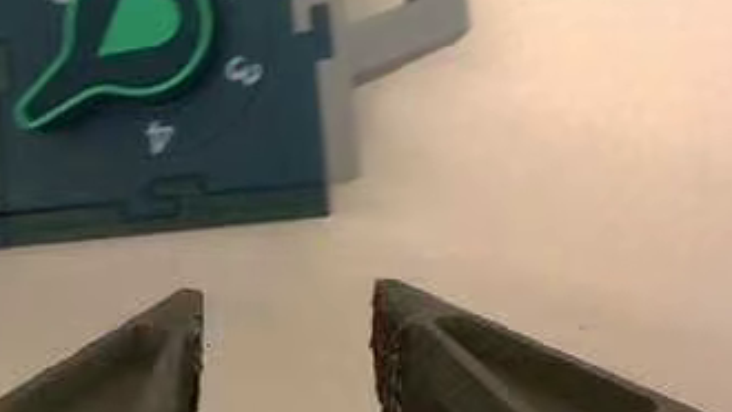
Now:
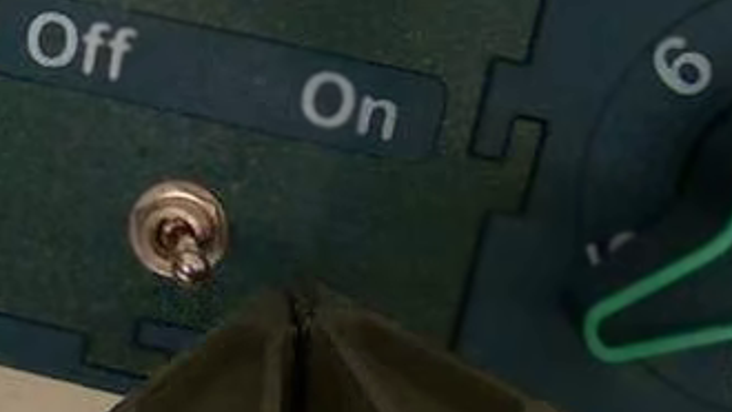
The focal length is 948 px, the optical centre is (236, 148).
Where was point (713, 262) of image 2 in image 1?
[64, 63]
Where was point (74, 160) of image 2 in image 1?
out of view
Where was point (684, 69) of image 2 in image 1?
out of view
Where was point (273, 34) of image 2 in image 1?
out of view
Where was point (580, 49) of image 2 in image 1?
out of view
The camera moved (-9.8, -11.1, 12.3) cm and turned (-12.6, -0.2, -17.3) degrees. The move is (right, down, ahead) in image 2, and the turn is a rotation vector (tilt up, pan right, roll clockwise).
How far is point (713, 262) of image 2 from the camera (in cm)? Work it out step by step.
In image 1: (64, 63)
Lens distortion: small
Without the rotation = (64, 63) rotated by (12.6, 0.2, 17.3) degrees = (126, -202)
Parallax in x = 126 - 713 = -587 px
Pixels from centre = 126 - 236 = -110 px
Depth = (focal length · move right - pixels from centre · move ahead) / parallax = (948 · (-9.8) - (-110) · 12.3) / (-587) = (-9290.4 - (-1353)) / (-587) = -7937.4 / (-587) = 13.5 cm
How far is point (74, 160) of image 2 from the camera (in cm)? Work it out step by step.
In image 1: out of view, so can't triangulate
Depth ≈ 16.3 cm
